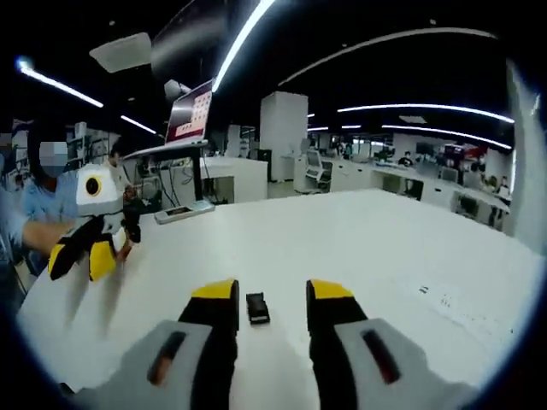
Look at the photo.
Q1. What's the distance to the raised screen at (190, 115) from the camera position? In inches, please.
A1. Looks like 24.2 in.

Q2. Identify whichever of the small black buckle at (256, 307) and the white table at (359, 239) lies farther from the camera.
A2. The white table is further away.

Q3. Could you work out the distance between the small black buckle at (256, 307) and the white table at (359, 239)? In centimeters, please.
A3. About 24.0 cm, straight-line.

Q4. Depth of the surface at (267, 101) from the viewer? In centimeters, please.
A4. Somewhere near 462.3 cm.

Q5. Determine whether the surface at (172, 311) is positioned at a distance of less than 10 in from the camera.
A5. Yes

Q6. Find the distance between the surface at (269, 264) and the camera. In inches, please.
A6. Its depth is about 9.6 in.

